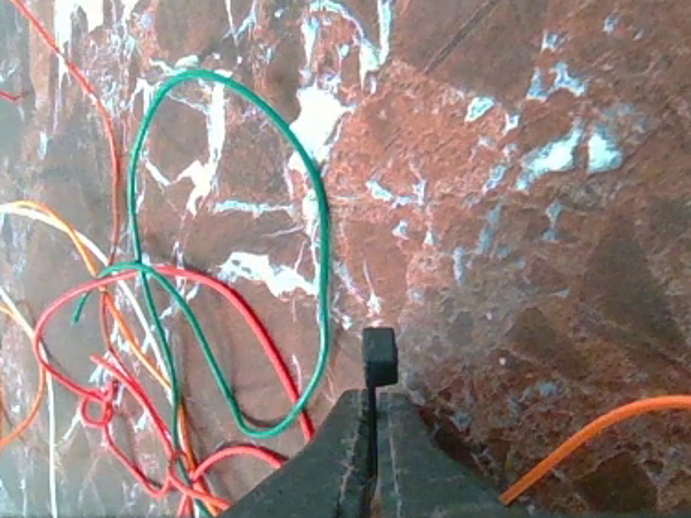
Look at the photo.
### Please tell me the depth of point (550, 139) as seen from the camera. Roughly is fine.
Point (550, 139) sits about 11 cm away.

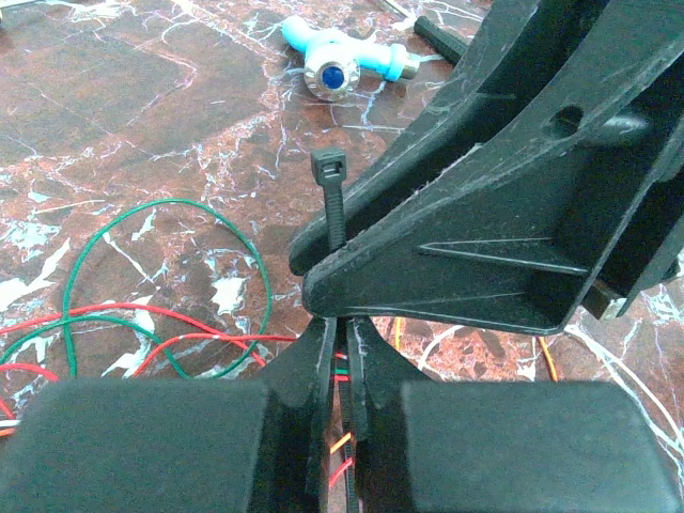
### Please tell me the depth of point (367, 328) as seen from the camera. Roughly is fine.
Point (367, 328) sits about 11 cm away.

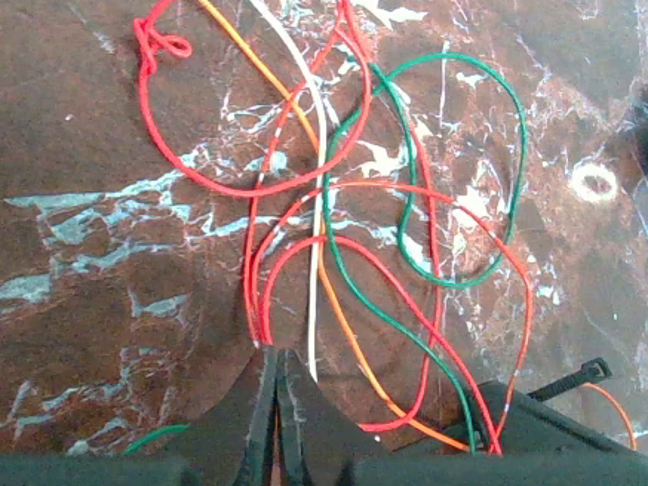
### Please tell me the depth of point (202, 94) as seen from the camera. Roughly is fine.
Point (202, 94) sits about 17 cm away.

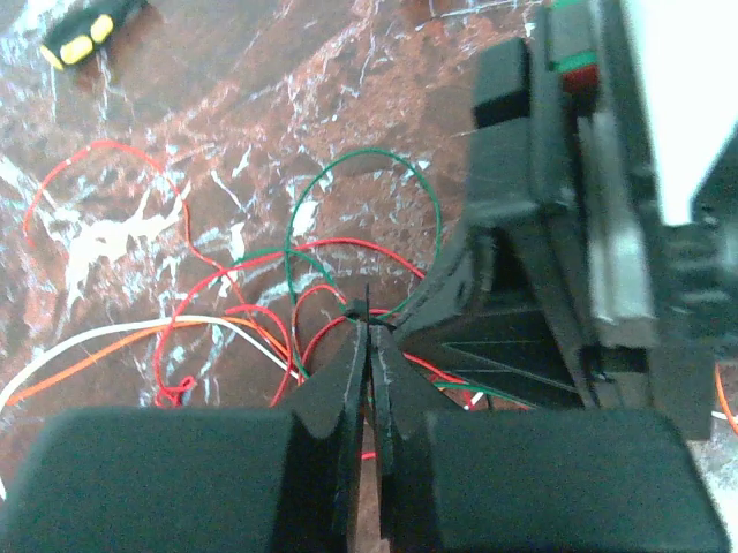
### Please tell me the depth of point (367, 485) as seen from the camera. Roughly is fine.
Point (367, 485) sits about 18 cm away.

